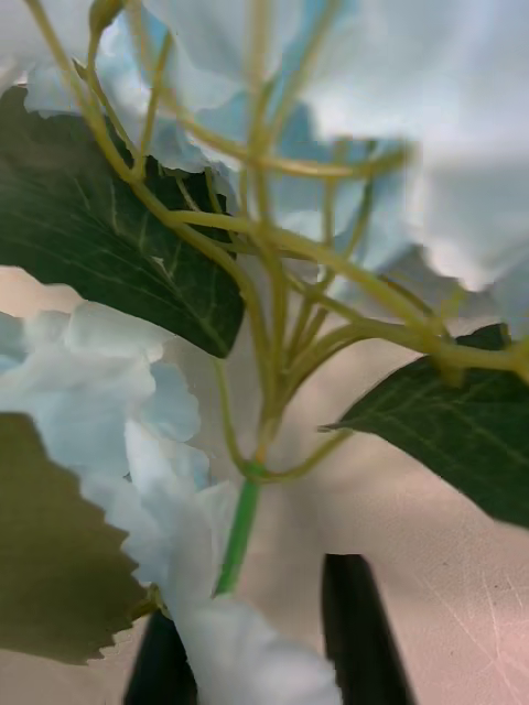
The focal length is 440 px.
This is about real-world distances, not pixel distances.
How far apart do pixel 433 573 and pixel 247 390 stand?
0.06 m

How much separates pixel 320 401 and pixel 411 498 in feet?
0.11

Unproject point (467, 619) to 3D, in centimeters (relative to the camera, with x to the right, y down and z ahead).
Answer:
(5.1, 6.5, 10.4)

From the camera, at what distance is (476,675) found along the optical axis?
0.343ft

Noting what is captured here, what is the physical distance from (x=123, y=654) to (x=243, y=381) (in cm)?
8.8

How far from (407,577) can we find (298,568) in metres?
0.03

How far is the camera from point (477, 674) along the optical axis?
104 millimetres

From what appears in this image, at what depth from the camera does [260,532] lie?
0.11 m

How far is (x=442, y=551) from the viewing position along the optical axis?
0.342 ft

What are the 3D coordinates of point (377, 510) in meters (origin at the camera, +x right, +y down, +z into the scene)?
(0.029, 0.039, 0.107)

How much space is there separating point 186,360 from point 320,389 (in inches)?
1.40

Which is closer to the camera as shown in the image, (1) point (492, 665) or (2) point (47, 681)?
(1) point (492, 665)

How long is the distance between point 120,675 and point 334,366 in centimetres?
11.0

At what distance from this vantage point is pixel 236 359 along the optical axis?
11.2cm

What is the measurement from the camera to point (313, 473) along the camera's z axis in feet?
0.36

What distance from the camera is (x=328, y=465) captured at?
0.357ft

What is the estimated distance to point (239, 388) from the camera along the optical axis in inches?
4.41

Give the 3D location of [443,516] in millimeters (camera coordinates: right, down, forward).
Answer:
(45, 39, 104)

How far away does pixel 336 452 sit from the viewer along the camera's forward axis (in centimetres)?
10.8
